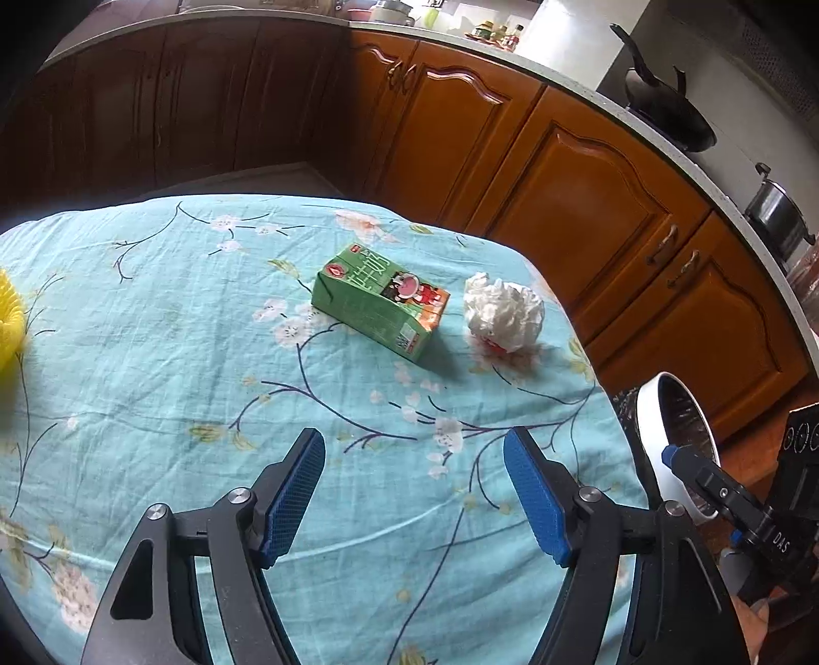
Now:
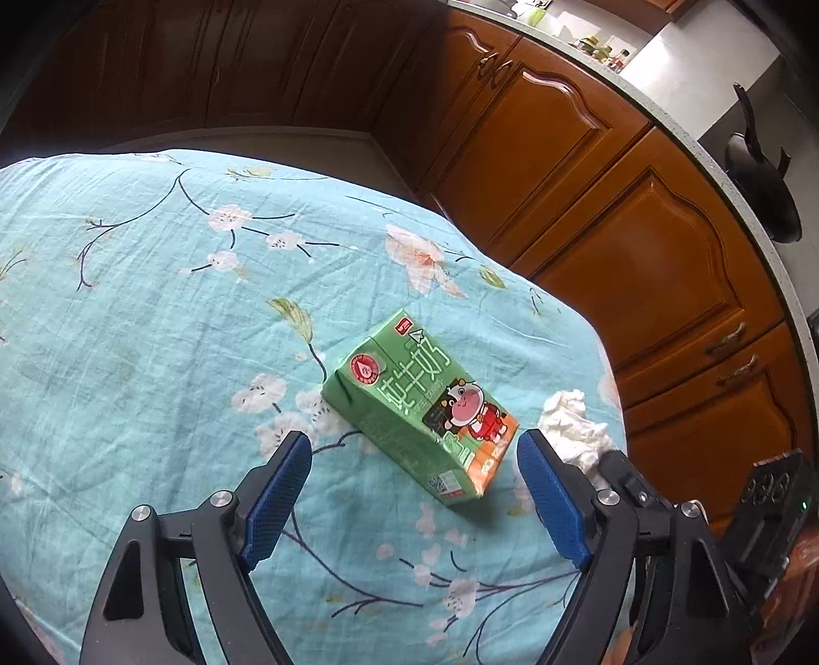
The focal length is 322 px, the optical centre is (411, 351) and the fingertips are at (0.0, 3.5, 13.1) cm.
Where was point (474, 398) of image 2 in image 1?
[412, 281]
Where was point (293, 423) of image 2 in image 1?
[295, 321]
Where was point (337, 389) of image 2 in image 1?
[321, 289]
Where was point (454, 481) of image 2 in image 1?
[410, 330]
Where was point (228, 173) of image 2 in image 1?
[212, 199]
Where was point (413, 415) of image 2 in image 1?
[373, 292]
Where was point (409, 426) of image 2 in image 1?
[372, 296]
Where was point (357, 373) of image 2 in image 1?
[331, 273]
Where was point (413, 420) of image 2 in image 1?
[371, 294]
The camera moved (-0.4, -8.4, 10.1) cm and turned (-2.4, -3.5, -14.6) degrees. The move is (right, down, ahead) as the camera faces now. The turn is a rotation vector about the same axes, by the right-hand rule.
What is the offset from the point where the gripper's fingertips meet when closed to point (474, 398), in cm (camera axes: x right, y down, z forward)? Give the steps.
Same point in image 1: (412, 281)
Lens distortion: small
With the camera's turn undone = (412, 281) rotated by (2.4, 3.5, 14.6) degrees = (451, 272)
Shift in y = 272 - 398 = -126 px
Pixels from centre = 272 - 351 = -79 px
Depth = (focal length * move down - pixels from centre * move ahead) / shift = (322 * (-8.4) - (-79) * 10.1) / (-126) = (-2704.8 - (-797.9)) / (-126) = -1906.9 / (-126) = 15.1 cm
Right of the camera = (x - centre x) * depth / focal length = (474 - 411) * 15.1 / 322 = 3.0 cm
Down from the camera = (y - centre y) * depth / focal length = (398 - 351) * 15.1 / 322 = 2.2 cm
From the fingertips = (right, down, depth) - fingertips = (3.0, 2.2, 15.1) - (0.0, 3.5, 13.1) = (3.0, -1.3, 2.0) cm
If I closed now, would that point be between the fingertips? no
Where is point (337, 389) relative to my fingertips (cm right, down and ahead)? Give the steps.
Same point in image 1: (321, 289)
Lens distortion: small
With the camera's turn undone = (321, 289) rotated by (2.4, 3.5, 14.6) degrees = (361, 258)
Shift in y = 258 - 389 = -131 px
Pixels from centre = 258 - 351 = -93 px
Depth = (focal length * move down - pixels from centre * move ahead) / shift = (322 * (-8.4) - (-93) * 10.1) / (-131) = (-2704.8 - (-939.3)) / (-131) = -1765.5 / (-131) = 13.5 cm
Right of the camera = (x - centre x) * depth / focal length = (337 - 411) * 13.5 / 322 = -3.1 cm
Down from the camera = (y - centre y) * depth / focal length = (389 - 351) * 13.5 / 322 = 1.6 cm
From the fingertips = (right, down, depth) - fingertips = (-3.1, 1.6, 13.5) - (0.0, 3.5, 13.1) = (-3.1, -1.9, 0.4) cm
If I closed now, would that point be between the fingertips? maybe
